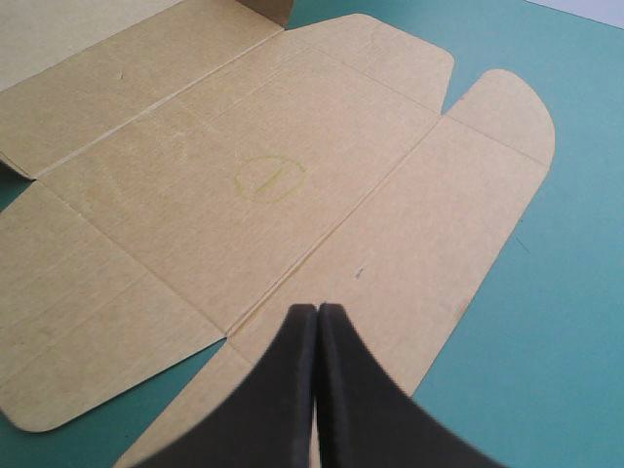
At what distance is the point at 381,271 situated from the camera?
1.042 feet

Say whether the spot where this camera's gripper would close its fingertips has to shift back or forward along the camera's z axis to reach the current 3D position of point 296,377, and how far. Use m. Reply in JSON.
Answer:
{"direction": "back", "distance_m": 0.038}

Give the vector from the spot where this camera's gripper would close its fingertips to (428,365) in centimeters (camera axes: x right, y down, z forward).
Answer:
(6.7, 5.7, 15.7)

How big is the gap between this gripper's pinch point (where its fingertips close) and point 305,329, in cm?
2.1

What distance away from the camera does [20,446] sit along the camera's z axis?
9.17 inches

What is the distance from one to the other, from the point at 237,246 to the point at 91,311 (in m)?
0.094

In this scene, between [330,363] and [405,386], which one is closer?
[330,363]

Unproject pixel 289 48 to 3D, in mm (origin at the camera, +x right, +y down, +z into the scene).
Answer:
(-21, -159, 470)

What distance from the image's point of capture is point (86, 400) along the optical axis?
0.818ft

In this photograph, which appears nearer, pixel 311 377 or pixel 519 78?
pixel 311 377

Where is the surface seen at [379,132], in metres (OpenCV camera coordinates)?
(0.058, -0.067, 0.406)

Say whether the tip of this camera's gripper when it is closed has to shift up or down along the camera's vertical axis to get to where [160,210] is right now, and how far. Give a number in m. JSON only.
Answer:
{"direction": "up", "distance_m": 0.033}

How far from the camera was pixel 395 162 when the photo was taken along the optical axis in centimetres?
38.5

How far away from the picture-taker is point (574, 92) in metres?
0.470

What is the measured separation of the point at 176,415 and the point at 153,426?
12 millimetres

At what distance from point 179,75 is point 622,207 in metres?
0.379

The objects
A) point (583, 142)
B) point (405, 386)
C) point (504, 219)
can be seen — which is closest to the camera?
point (405, 386)

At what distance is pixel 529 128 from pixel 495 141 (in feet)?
0.137

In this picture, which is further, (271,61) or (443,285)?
(271,61)

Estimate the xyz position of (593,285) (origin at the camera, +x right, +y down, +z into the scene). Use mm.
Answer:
(190, 50, 327)

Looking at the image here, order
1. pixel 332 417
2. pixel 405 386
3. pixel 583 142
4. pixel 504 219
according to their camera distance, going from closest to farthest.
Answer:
pixel 332 417, pixel 405 386, pixel 504 219, pixel 583 142

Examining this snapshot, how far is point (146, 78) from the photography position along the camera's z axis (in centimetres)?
41.9

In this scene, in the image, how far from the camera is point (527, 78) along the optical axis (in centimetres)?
47.8

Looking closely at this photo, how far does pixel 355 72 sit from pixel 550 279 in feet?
0.819

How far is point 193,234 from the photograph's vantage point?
0.321 meters

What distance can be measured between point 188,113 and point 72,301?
0.588 ft

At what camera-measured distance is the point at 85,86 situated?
1.327 ft
